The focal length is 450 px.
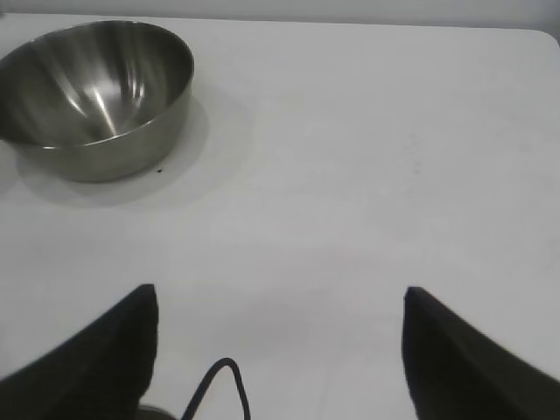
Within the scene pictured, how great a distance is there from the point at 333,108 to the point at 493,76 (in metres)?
0.21

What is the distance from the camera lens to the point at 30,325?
353 millimetres

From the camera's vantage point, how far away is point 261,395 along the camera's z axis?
315 mm

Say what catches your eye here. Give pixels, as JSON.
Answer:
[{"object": "thin black cable", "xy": [206, 380]}]

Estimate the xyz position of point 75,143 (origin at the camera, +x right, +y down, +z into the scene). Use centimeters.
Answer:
(-22.0, -6.0, 48.1)

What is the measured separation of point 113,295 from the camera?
368 millimetres

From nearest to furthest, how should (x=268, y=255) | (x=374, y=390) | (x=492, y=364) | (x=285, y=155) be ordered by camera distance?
(x=492, y=364), (x=374, y=390), (x=268, y=255), (x=285, y=155)

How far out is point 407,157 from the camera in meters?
0.47

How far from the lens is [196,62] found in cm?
59.9

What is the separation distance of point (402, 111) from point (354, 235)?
0.19 meters

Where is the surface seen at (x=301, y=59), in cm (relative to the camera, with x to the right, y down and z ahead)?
(2.4, -18.4, 58.9)

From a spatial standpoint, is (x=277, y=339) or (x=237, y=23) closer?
(x=277, y=339)

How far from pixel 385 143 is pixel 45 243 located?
13.56 inches

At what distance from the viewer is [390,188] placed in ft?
1.44

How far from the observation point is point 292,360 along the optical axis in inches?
12.99

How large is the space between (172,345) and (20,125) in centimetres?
27.7

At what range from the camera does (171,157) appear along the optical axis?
1.551 feet

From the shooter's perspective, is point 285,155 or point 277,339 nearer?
point 277,339
